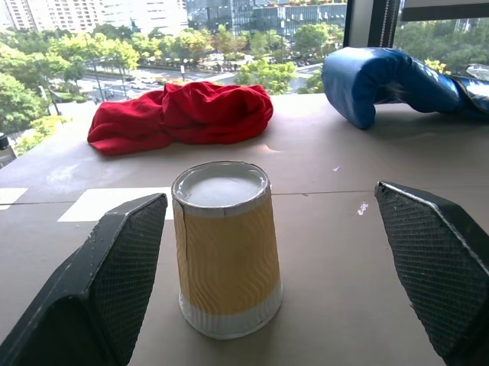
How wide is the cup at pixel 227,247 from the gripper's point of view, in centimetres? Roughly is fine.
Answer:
6
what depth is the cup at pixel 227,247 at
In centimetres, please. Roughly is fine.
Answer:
15
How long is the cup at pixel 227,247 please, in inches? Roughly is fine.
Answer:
4
